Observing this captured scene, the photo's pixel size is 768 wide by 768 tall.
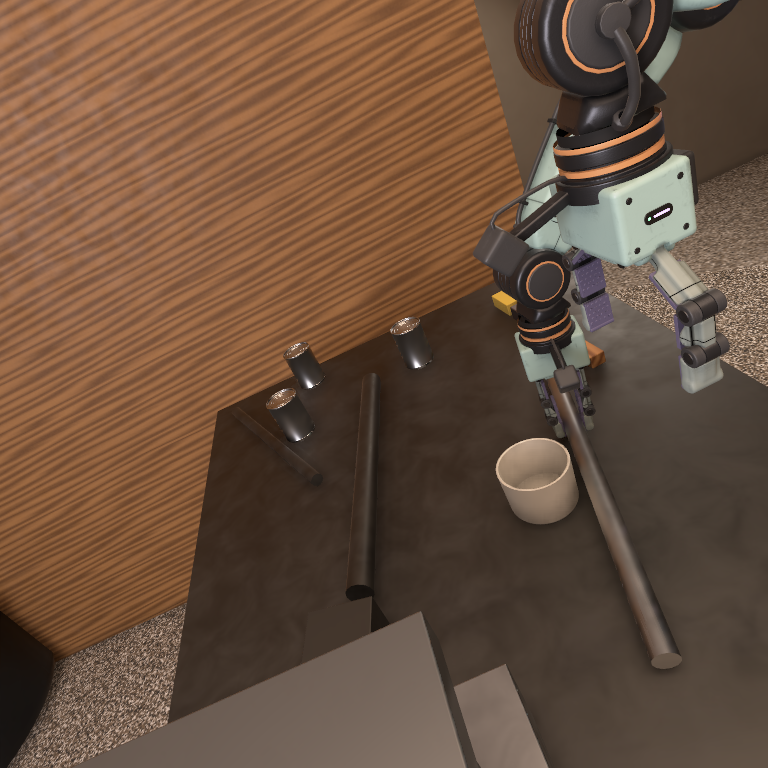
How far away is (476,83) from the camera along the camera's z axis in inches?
56.10

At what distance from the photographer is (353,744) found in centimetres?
29.9

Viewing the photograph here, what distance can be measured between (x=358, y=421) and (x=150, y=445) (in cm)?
100.7

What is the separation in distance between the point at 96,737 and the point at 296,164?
72.95 inches

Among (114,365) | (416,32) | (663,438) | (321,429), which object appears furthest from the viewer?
(114,365)

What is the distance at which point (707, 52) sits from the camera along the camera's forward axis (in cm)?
289.9

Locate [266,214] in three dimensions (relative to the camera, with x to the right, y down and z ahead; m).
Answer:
(-0.317, -0.458, 1.480)

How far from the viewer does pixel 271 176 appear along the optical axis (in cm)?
143.8

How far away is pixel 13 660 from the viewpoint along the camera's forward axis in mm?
1866

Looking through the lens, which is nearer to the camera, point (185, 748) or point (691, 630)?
point (185, 748)

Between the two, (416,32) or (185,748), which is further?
(416,32)

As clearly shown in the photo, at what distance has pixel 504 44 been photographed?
8.876ft

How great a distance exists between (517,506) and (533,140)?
109.37 inches

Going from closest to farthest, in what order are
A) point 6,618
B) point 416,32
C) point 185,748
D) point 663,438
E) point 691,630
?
point 185,748 < point 691,630 < point 663,438 < point 416,32 < point 6,618

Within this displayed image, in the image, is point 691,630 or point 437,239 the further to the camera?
point 437,239

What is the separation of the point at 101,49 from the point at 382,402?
1.04 meters

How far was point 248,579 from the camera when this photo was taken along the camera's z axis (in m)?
0.80

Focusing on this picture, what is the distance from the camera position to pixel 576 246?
386 mm

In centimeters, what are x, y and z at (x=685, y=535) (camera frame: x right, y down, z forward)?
(32.3, 16.2, 58.7)

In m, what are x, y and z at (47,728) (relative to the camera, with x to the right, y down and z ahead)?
(-1.133, 1.160, 1.846)

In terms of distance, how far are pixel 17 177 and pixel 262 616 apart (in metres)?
1.25

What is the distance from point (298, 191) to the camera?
1.47 m

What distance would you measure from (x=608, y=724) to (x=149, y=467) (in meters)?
1.61
